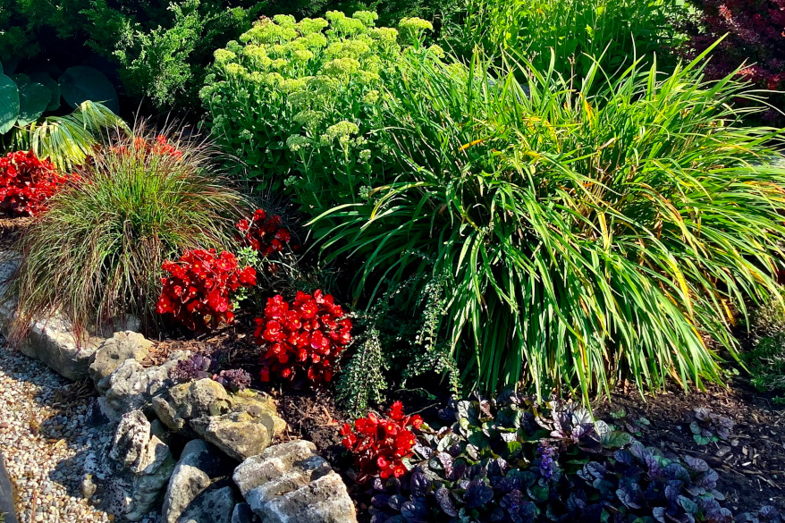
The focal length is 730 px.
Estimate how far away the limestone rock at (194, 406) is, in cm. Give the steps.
Edges: (159, 418), (223, 387)
Physical size ≈ 29.1 cm
Size in the image = sqrt((223 - 159)^2 + (418 - 387)^2) = 71 px
Distance from the camera = focal length * physical size / size in the image = 730 * 29.1 / 71 = 299.2 cm
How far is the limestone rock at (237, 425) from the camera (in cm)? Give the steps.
Edges: (206, 440), (271, 398)
Physical size ≈ 30.0 cm
Size in the image = sqrt((271 - 206)^2 + (440 - 398)^2) = 77 px
Distance from the camera = focal length * physical size / size in the image = 730 * 30.0 / 77 = 284.4 cm
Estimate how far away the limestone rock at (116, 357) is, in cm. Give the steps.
Edges: (90, 377), (142, 335)
Physical size ≈ 31.2 cm
Size in the image = sqrt((142 - 90)^2 + (377 - 335)^2) = 67 px
Distance from the camera = focal length * physical size / size in the image = 730 * 31.2 / 67 = 339.9 cm
